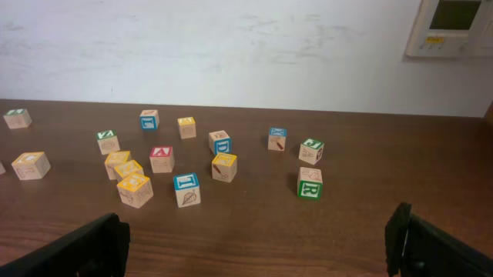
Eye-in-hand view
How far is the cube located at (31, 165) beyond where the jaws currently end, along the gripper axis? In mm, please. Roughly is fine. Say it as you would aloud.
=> Two hundred thirty-eight millimetres.
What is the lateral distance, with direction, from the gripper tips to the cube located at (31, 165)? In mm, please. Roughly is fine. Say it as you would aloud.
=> Three hundred twelve millimetres left.
